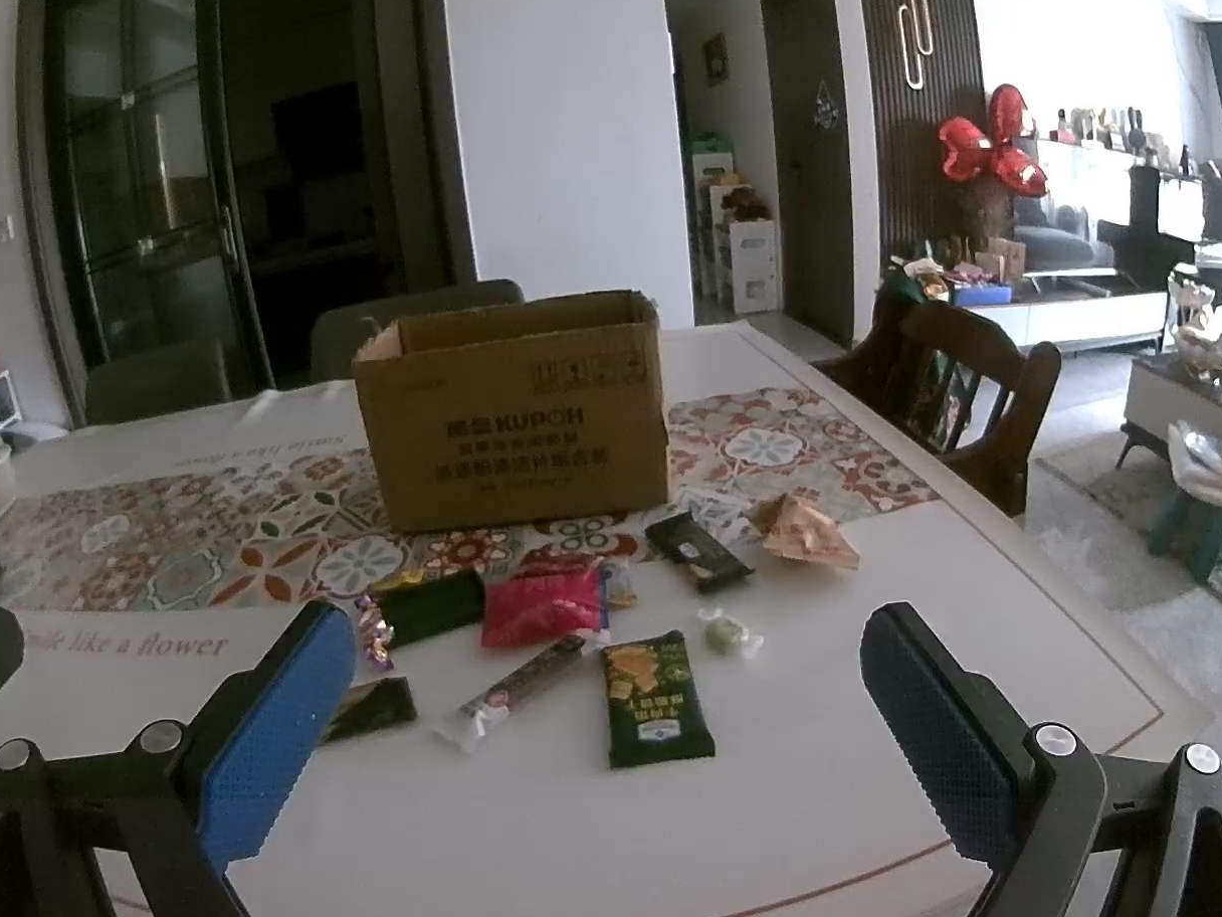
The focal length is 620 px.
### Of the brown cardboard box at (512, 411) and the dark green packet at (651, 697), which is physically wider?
The brown cardboard box.

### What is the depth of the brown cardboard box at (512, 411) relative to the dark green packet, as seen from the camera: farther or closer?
Farther.

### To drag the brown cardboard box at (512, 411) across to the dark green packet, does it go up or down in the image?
Down.

